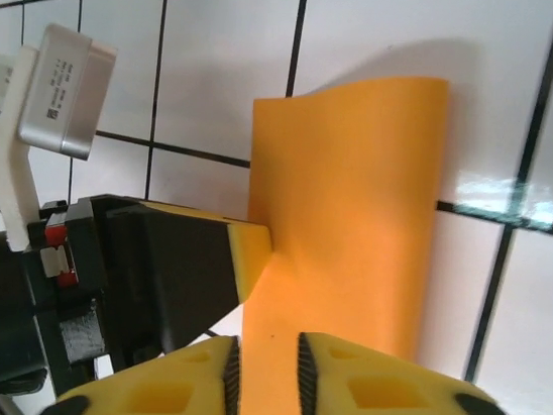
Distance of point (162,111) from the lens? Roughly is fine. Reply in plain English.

Close to 242 mm.

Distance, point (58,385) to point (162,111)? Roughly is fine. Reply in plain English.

167 mm or so.

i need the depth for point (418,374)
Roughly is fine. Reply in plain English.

70 mm.

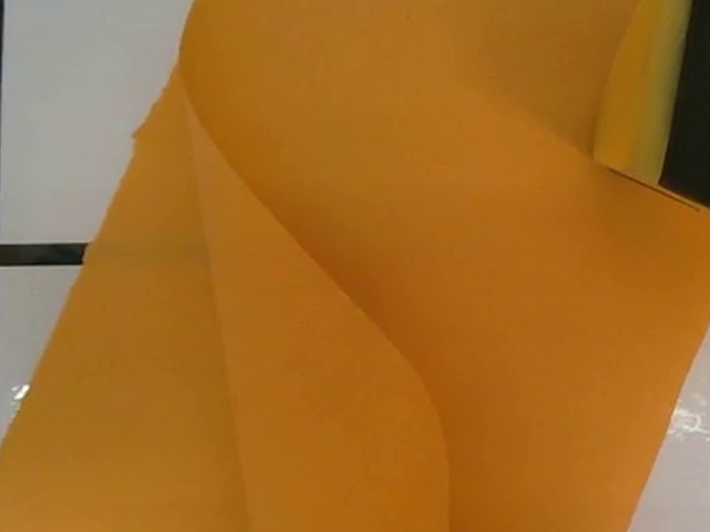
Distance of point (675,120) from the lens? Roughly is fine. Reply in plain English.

Close to 84 mm.

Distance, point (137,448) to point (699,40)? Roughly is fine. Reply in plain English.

105 mm or so.

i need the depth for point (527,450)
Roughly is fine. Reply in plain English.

122 mm.

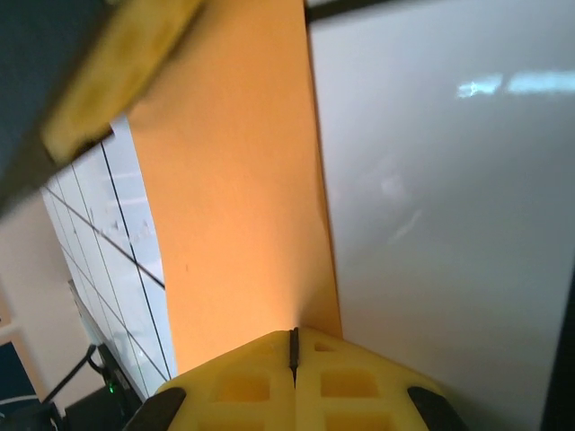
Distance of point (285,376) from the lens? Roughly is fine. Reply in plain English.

Close to 67 mm.

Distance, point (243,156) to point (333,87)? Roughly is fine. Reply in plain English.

34 mm or so.

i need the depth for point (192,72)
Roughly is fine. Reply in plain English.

94 mm.

